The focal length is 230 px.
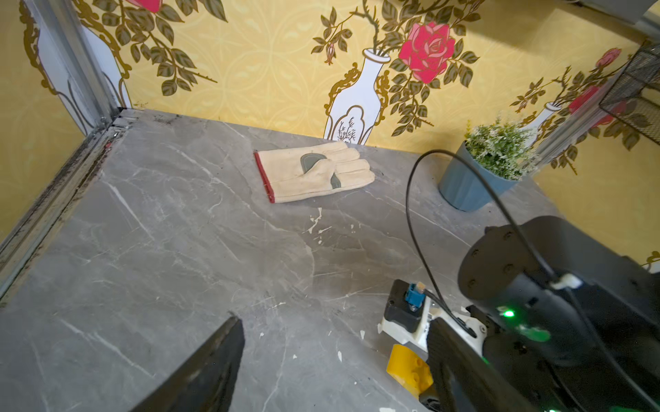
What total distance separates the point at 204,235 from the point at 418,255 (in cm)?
37.6

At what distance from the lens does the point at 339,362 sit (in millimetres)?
300

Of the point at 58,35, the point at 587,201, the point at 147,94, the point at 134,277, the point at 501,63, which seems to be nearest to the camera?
the point at 134,277

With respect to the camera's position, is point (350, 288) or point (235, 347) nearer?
point (235, 347)

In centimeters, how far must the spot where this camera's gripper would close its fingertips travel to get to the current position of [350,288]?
28.4

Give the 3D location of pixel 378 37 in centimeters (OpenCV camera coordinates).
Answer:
(9.4, -30.7, 46.4)

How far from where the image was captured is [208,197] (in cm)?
39.5

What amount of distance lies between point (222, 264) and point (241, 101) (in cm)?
34.4

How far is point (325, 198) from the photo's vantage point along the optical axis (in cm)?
46.7

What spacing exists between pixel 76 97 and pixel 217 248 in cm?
38.3

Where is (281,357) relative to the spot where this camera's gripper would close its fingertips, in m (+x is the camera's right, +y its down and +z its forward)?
(-0.063, 0.134, 0.192)

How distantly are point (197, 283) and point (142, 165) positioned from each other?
0.775 feet

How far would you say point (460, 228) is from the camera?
0.52 m

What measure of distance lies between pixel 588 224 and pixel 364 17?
80.5cm

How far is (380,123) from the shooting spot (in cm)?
61.1

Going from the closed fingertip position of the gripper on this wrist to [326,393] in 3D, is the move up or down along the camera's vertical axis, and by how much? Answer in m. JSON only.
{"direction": "down", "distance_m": 0.168}

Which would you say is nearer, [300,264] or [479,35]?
[300,264]

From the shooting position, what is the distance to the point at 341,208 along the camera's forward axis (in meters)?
0.46

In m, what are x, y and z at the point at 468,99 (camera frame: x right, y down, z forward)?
(0.354, -0.245, 0.599)

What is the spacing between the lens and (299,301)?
333 millimetres

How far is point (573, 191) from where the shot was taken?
0.69 meters

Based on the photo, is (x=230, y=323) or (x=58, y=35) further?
(x=58, y=35)

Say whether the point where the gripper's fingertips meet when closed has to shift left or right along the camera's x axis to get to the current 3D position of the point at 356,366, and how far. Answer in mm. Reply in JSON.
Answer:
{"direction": "right", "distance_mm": 33}

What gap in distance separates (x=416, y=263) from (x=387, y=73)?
390 millimetres

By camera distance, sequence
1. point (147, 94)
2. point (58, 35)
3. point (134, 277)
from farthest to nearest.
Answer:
point (147, 94), point (58, 35), point (134, 277)

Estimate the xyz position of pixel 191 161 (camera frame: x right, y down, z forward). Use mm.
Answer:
(-263, -67, 432)

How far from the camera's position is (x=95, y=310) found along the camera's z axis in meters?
0.27
